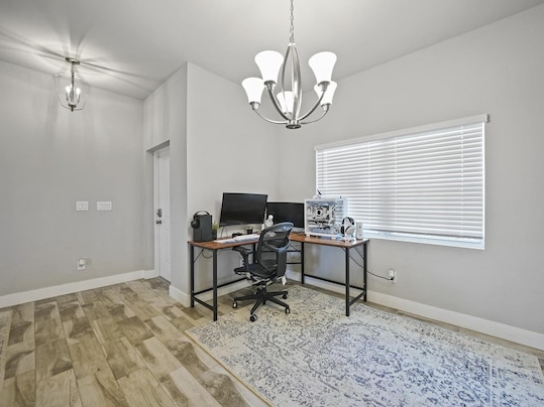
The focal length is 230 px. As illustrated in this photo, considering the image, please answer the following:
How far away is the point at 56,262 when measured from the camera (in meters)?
3.31

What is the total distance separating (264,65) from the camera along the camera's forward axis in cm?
157

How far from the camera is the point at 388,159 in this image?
277 cm

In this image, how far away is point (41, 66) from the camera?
309cm

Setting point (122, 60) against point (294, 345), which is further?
point (122, 60)

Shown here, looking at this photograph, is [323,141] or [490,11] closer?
[490,11]

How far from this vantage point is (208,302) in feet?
9.84

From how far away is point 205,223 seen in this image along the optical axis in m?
2.87

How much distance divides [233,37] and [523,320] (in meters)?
3.82

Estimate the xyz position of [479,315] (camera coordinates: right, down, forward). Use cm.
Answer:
(200, 108, 213)

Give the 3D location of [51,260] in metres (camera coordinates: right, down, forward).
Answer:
(-2.88, 0.75, 3.28)

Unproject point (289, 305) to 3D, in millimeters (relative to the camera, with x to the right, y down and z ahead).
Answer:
(221, 1236, 2822)

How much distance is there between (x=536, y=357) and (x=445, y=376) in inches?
34.8

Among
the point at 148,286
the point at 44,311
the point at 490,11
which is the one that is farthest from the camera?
the point at 148,286

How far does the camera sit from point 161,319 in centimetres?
260

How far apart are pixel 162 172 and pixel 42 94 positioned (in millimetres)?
1664

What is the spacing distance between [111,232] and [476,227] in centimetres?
472

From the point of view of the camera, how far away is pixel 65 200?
338 centimetres

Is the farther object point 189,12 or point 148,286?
point 148,286

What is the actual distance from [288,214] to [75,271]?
308 centimetres

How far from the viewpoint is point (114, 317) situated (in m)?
2.67

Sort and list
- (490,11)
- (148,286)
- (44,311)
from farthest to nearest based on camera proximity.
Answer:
(148,286), (44,311), (490,11)

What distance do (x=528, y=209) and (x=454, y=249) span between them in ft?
2.21
